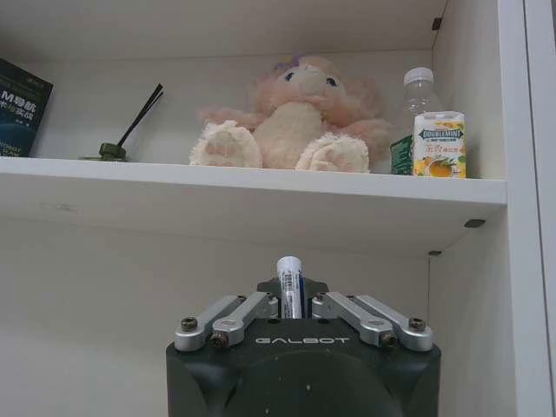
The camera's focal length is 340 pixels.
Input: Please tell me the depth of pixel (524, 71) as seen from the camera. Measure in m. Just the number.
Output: 0.234
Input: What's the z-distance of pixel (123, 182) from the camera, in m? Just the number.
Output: 0.283
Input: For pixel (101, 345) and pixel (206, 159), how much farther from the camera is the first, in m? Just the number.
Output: 0.174
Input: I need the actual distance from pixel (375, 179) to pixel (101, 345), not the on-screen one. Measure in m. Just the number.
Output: 0.448
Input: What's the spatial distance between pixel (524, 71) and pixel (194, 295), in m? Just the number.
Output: 0.424
